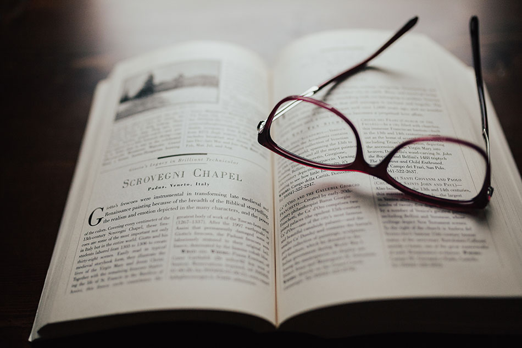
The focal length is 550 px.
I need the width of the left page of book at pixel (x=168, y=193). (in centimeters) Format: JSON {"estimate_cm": 11.3}
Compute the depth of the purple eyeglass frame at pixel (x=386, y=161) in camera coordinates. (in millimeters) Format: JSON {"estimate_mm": 289}
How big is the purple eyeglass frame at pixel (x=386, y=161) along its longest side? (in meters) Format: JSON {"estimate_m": 0.123}
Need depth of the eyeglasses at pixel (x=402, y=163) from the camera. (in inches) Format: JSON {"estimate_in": 11.8}
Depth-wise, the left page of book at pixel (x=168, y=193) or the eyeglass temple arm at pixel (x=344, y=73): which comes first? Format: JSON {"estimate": "left page of book"}
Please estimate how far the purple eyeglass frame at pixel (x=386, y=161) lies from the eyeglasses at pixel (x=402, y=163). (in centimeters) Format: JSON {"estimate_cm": 1.6}
